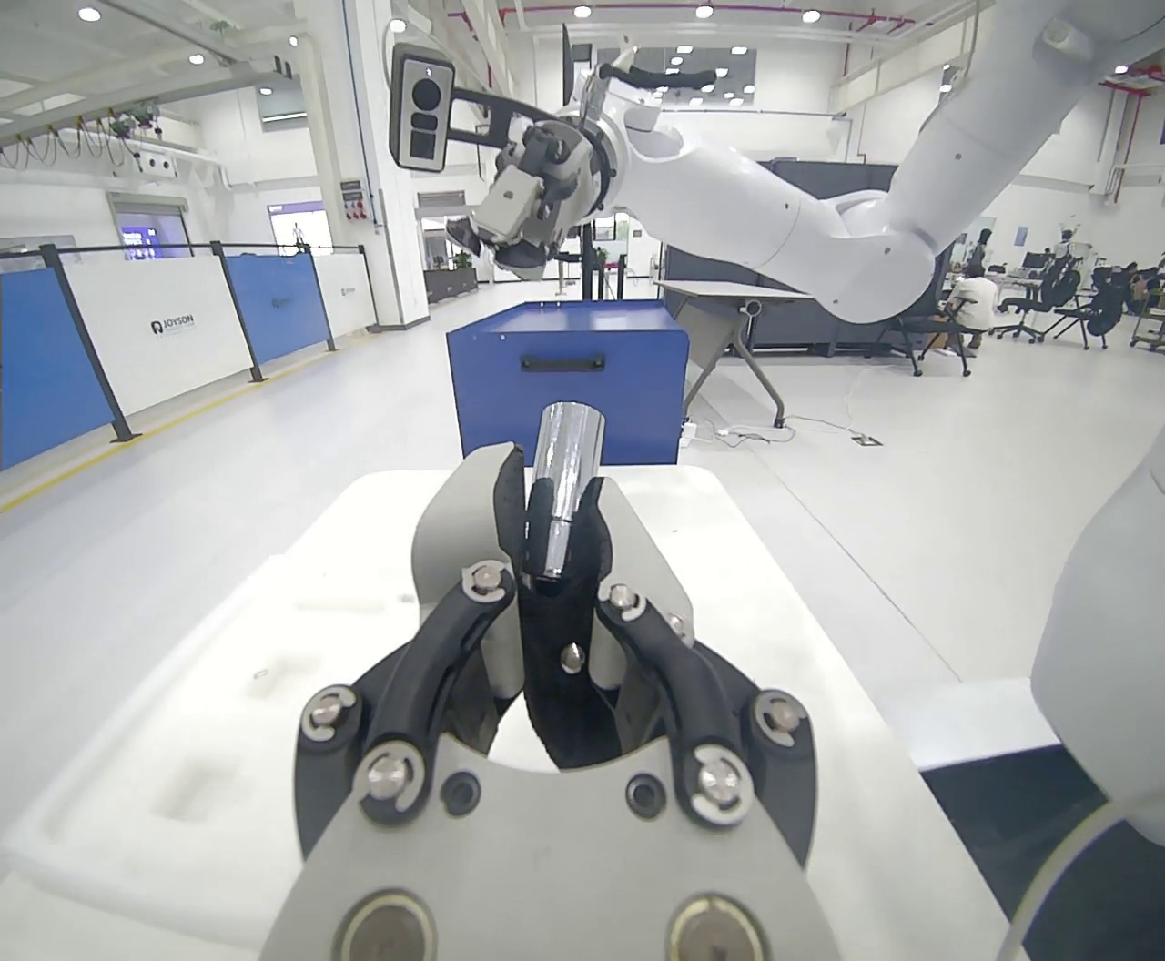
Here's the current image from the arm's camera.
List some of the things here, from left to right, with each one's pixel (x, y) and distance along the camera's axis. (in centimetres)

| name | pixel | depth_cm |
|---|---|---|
| white partition panel | [159, 330] | 300.5 |
| white foam tray | [178, 814] | 23.8 |
| blue partition panel | [281, 307] | 426.6 |
| white partition panel | [343, 278] | 533.2 |
| blue metal box | [624, 359] | 71.3 |
| gray folding table | [714, 316] | 263.7 |
| black office chair | [924, 318] | 376.8 |

